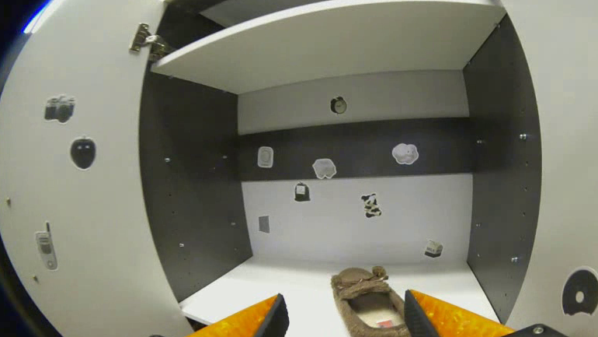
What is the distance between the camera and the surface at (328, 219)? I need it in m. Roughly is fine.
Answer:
0.51
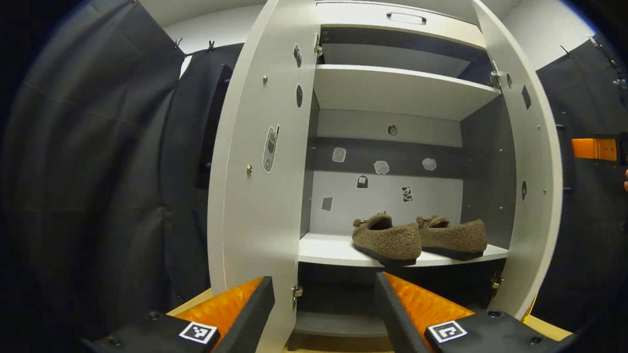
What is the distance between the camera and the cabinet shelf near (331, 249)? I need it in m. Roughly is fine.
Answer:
0.46
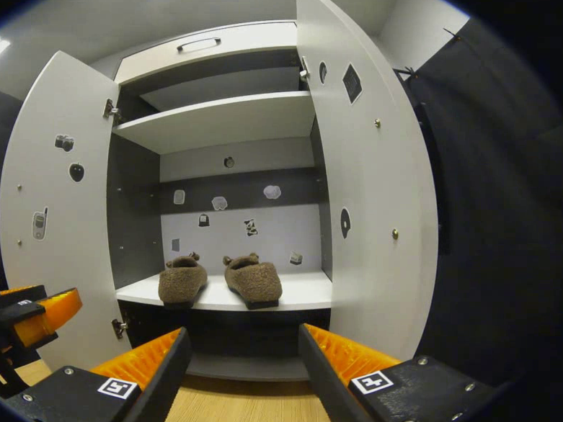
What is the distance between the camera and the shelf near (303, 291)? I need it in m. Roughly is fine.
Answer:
0.44
